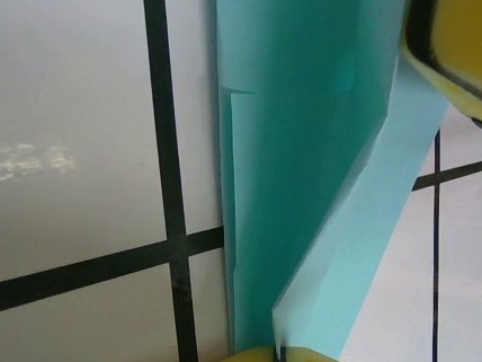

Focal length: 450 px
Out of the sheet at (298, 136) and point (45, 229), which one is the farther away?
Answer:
From the camera's viewpoint, the farther of the sheet at (298, 136) and point (45, 229) is the sheet at (298, 136).
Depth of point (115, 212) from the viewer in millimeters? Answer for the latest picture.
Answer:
The camera depth at point (115, 212) is 71 mm.
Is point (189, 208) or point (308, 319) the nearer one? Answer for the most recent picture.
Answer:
Out of point (189, 208) and point (308, 319), closest to the camera is point (189, 208).
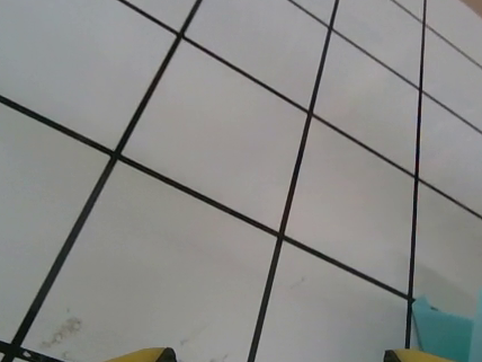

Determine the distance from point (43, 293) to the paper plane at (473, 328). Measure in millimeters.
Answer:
From point (43, 293) to the paper plane at (473, 328) it is 267 mm.
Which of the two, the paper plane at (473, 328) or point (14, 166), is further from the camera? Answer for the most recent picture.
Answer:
Between the paper plane at (473, 328) and point (14, 166), the one lying at greater depth is the paper plane at (473, 328).
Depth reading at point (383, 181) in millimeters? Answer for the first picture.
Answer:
The camera sees point (383, 181) at a depth of 118 mm.
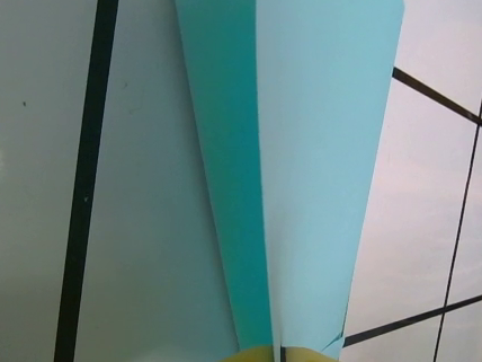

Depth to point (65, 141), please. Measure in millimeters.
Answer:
The camera depth at point (65, 141) is 84 mm.
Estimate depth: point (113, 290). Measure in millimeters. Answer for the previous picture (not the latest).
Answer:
The depth of point (113, 290) is 201 mm.
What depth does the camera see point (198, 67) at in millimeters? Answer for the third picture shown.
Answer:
The picture puts point (198, 67) at a depth of 98 mm.
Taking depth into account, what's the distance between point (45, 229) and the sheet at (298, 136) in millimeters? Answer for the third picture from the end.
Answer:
In the real scene, point (45, 229) and the sheet at (298, 136) are separated by 52 mm, point to point.
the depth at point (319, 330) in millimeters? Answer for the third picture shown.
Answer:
From the lens, point (319, 330) is about 144 mm away.
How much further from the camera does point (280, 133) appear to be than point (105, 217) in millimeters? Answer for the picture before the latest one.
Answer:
The range offset of point (280, 133) beyond point (105, 217) is 75 mm.
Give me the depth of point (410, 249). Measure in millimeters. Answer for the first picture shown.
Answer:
The estimated depth of point (410, 249) from the camera is 134 mm.
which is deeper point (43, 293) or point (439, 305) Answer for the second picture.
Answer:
Of point (43, 293) and point (439, 305), the camera is farther from point (439, 305).
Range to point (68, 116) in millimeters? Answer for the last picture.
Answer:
The estimated depth of point (68, 116) from the camera is 84 mm.
